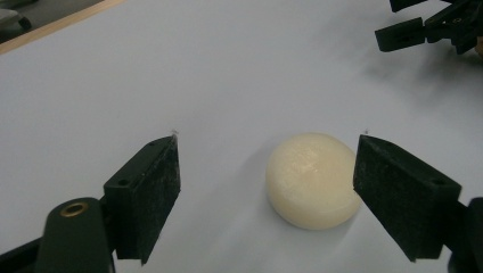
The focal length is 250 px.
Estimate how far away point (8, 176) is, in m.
0.205
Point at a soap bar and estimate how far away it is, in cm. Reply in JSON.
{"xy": [312, 181], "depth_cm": 15.9}
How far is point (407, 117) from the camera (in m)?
0.233
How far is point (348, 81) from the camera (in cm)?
26.2
